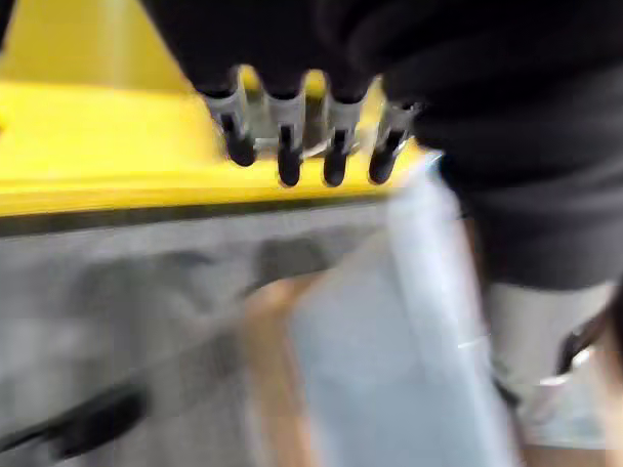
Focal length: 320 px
real distance point (25,112) to point (411,458) ... 55.9 centimetres
camera range to point (555,423) ... 20.6 centimetres
point (581,312) range from camera ... 14.2 centimetres
viewer distance to point (199,354) ... 56.5 centimetres
farther from camera (point (411,458) vs point (25,395)) ... Point (25,395)
point (25,112) distance to camera ... 38.6 centimetres
